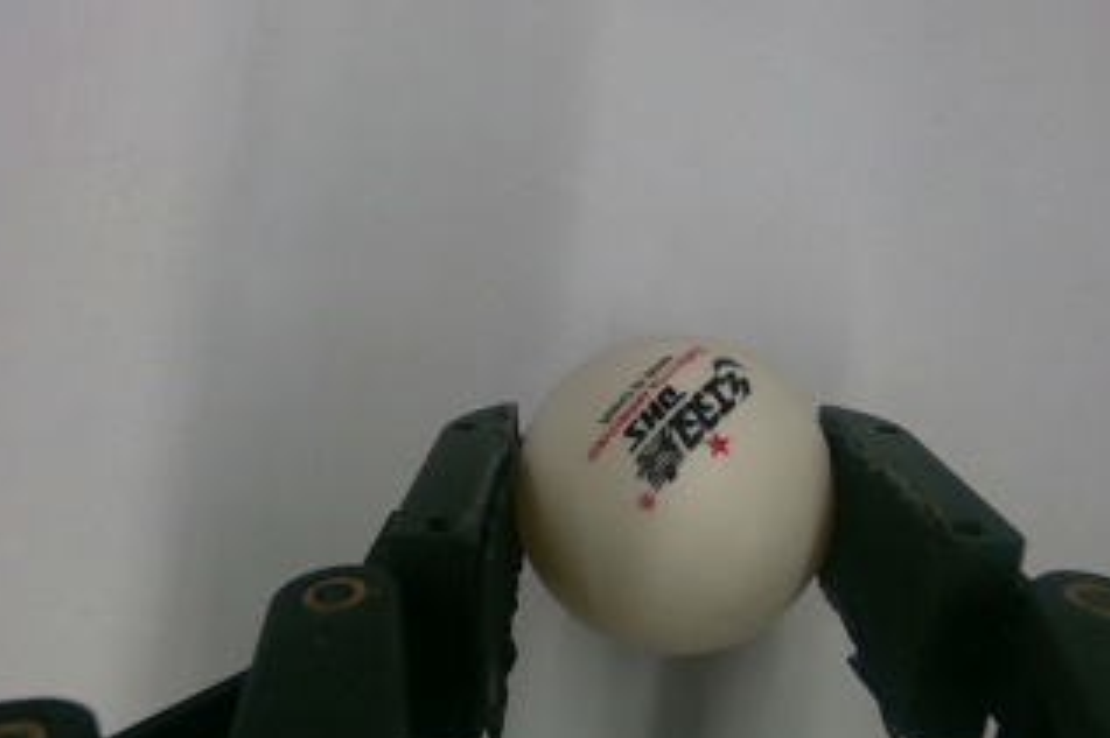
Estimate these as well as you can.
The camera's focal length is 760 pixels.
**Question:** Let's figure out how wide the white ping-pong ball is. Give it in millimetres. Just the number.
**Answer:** 33

